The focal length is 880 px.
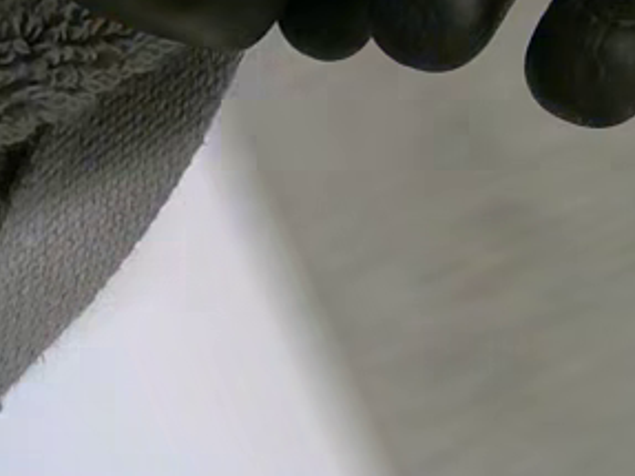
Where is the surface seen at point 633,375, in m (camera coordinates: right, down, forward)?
(0.193, 0.083, 0.545)

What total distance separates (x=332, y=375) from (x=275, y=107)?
187mm

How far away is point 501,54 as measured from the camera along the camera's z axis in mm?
515

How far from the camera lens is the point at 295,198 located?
0.586 m

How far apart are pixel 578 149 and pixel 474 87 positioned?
0.072 meters

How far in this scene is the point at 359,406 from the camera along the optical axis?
613mm

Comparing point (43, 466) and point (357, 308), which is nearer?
point (43, 466)

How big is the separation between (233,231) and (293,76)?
0.371 ft

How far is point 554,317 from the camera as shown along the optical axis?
0.551 m

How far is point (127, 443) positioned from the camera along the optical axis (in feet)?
1.412

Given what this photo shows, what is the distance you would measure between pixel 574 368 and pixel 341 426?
164mm

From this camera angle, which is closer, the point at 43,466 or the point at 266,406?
the point at 43,466

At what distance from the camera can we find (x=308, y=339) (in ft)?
2.008

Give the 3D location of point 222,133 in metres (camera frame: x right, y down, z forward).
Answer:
(-0.065, -0.071, 0.591)

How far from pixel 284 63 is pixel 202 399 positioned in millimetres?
216

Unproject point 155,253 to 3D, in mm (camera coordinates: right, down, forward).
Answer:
(-93, 8, 508)

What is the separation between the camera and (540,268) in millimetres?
545

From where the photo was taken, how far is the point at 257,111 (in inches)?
22.73

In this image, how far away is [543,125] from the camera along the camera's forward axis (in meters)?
0.520

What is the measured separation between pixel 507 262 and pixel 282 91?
0.181m
